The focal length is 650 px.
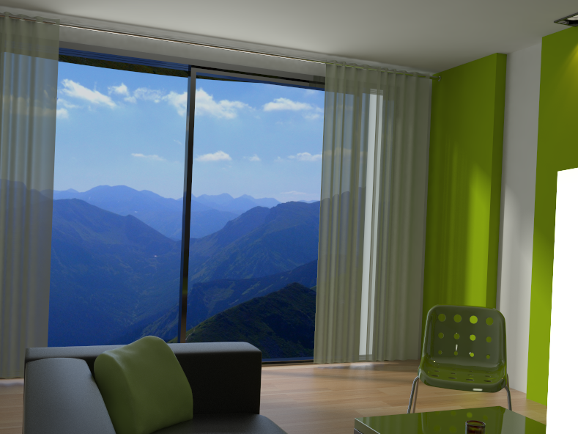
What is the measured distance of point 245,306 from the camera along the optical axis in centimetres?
1155

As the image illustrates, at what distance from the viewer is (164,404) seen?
101 inches

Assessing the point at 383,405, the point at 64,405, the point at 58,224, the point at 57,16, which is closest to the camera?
the point at 64,405

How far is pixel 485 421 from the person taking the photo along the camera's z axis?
291cm

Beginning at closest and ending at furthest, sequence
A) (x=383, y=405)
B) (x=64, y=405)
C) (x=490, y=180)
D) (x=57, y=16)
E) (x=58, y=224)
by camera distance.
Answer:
1. (x=64, y=405)
2. (x=383, y=405)
3. (x=57, y=16)
4. (x=490, y=180)
5. (x=58, y=224)

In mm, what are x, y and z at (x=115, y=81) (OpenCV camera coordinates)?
(-2924, -2287, 11008)

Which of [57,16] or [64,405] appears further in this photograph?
[57,16]

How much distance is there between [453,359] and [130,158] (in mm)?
8367

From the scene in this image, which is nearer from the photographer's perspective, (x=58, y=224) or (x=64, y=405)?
(x=64, y=405)

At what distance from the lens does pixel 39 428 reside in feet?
5.80

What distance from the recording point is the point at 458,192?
5.57m

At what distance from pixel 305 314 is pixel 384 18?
25.3 feet

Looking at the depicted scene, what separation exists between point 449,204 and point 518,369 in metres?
1.52

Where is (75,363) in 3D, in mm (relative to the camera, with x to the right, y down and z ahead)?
(-839, 576, 2544)

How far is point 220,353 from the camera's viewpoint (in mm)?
2884

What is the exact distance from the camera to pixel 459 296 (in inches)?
216

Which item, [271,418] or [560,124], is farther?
[560,124]

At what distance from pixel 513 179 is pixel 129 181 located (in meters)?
7.50

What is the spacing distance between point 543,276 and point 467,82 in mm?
1852

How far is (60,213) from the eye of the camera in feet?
34.9

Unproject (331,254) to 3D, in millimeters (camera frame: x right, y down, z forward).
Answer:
(363, 323, 5545)

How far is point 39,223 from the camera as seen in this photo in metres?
4.67

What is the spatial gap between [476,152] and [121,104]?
7.30 metres
